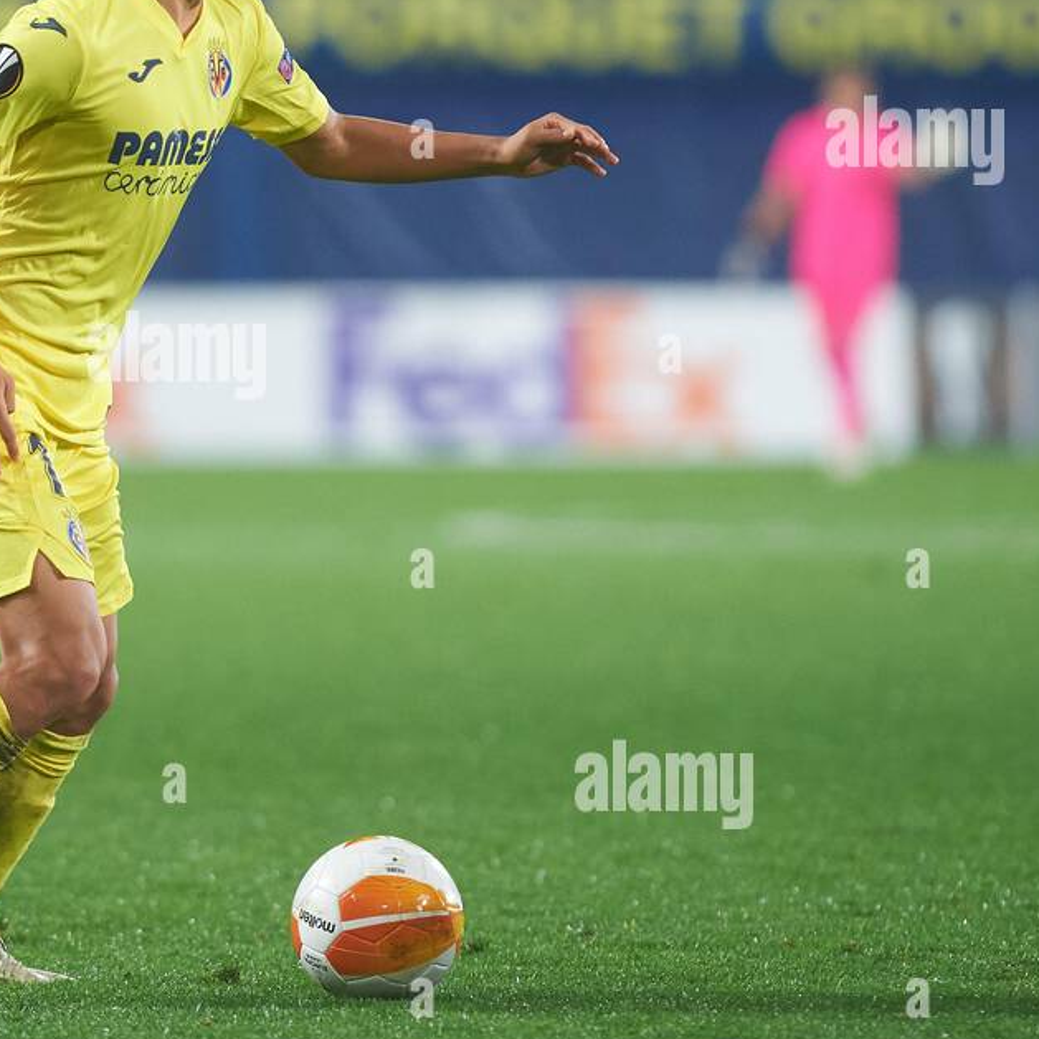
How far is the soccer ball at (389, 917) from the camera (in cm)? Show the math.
Opposite edges: (289, 915), (466, 917)
Real size ≈ 29.1 cm
Size in pixels = √((466 − 289)² + (917 − 915)²) = 177 px
Focal length ≈ 5910 px
Distance from the camera = focal length × real size / size in pixels = 5910 × 29.1 / 177 = 971.6 cm
